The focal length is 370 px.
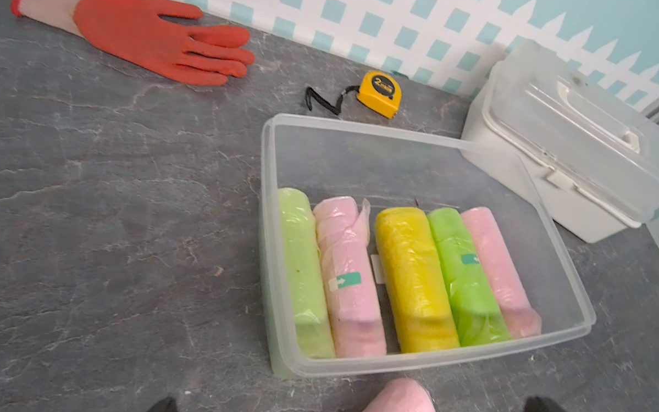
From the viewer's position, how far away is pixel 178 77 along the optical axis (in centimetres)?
40.9

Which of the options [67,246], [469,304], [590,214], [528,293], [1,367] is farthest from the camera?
[590,214]

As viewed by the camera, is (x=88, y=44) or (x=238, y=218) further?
(x=88, y=44)

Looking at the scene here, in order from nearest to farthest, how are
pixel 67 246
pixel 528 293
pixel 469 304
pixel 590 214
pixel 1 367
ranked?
pixel 1 367 < pixel 67 246 < pixel 469 304 < pixel 528 293 < pixel 590 214

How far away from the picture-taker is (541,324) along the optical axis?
1.179ft

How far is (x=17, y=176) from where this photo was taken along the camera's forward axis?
0.307 meters

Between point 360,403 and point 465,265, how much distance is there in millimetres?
157

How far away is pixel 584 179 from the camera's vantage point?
1.532 ft

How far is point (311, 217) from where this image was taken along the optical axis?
326 mm

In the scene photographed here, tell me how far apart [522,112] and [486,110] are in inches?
1.81

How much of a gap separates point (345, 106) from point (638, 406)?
1.622 ft

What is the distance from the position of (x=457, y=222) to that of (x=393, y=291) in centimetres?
10.7

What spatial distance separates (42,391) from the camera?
0.244 m

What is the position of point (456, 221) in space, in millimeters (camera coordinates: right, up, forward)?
(137, -15, 386)

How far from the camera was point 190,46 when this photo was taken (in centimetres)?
42.6

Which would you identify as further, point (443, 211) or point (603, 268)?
point (603, 268)

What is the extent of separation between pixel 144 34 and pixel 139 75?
1.77 inches

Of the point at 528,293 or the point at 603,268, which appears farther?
the point at 603,268

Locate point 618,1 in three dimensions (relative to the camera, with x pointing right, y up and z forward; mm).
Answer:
(440, 290, 543)

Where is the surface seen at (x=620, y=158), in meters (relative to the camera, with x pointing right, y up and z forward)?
(0.363, 0.055, 0.441)

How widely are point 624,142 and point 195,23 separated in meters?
0.560

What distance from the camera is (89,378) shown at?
0.255 m

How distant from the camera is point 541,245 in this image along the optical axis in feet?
1.228
